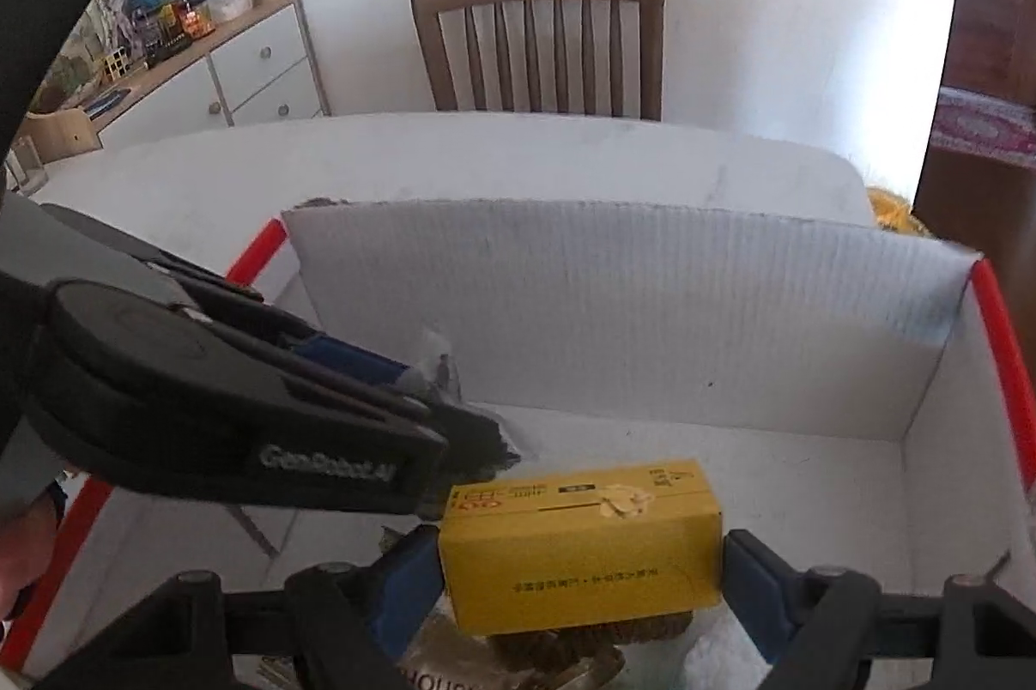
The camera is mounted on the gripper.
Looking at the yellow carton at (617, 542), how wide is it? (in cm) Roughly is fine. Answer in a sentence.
Measured across, the yellow carton at (617, 542) comes to 4cm.
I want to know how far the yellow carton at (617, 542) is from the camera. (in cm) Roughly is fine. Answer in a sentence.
From the lens, the yellow carton at (617, 542) is about 13cm away.
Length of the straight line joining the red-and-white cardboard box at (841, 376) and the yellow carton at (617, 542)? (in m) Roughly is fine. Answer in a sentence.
Taking depth into account, the red-and-white cardboard box at (841, 376) and the yellow carton at (617, 542) are 0.16m apart.
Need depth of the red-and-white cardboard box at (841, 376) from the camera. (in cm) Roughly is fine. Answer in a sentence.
The camera sees the red-and-white cardboard box at (841, 376) at a depth of 25cm.
